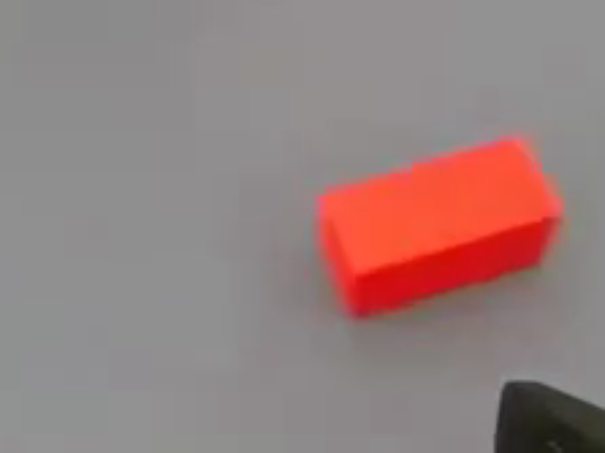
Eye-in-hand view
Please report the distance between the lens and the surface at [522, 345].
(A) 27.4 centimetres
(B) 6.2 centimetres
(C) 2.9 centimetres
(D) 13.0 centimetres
(A)
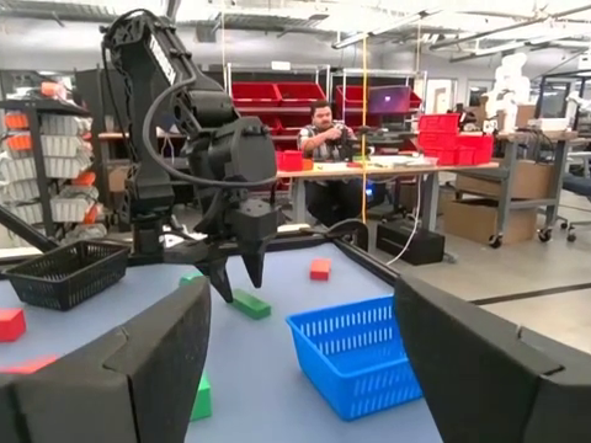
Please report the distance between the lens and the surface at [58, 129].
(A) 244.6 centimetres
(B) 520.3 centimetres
(A)
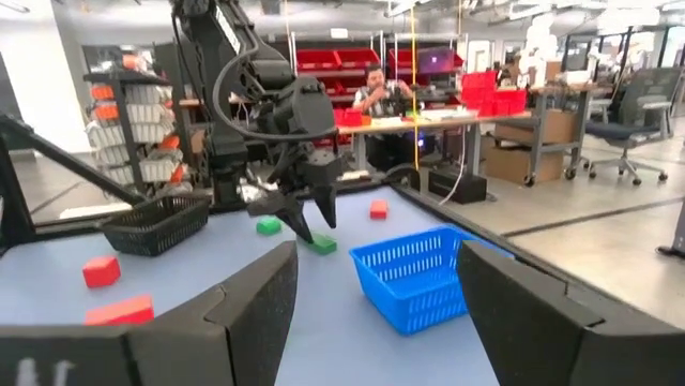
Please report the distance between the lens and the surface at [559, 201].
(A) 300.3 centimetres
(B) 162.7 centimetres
(A)
